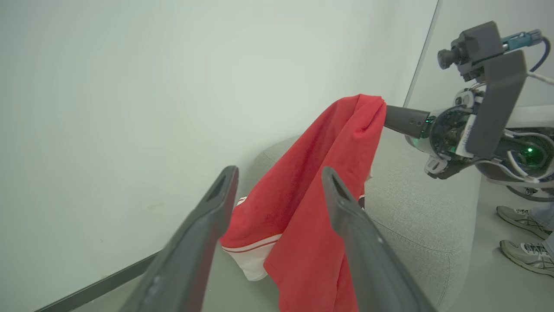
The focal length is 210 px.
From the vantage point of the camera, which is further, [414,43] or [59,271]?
[414,43]

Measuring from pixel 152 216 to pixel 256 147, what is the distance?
0.35 meters

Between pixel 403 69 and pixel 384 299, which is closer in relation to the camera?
pixel 384 299

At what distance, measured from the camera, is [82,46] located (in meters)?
0.31

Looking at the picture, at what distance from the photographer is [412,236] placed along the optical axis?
384mm

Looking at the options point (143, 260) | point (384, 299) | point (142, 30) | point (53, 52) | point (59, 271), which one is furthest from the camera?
point (143, 260)

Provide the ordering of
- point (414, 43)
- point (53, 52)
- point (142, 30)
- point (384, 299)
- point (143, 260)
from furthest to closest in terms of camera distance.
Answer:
1. point (414, 43)
2. point (143, 260)
3. point (142, 30)
4. point (53, 52)
5. point (384, 299)

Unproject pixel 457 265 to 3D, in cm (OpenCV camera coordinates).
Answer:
(31.9, 17.7, 35.8)

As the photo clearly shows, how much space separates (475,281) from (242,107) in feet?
3.04

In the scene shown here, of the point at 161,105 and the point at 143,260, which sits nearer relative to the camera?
the point at 161,105

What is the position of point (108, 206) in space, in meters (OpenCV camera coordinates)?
(-0.365, 0.090, 0.447)

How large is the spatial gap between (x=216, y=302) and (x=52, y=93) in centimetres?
55.8

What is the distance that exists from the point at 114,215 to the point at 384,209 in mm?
586

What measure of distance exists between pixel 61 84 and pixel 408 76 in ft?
5.56

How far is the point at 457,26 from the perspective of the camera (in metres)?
1.02

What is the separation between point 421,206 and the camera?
42.7cm

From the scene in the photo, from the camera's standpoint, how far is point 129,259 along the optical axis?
1.756 feet

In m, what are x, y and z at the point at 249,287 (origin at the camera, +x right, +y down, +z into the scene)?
(-0.077, 0.343, 0.585)

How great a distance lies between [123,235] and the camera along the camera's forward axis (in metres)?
0.50

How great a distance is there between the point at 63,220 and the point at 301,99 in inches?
27.69

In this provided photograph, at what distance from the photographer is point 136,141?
0.43 metres

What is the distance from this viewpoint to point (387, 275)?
76mm

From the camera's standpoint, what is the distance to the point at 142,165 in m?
0.46
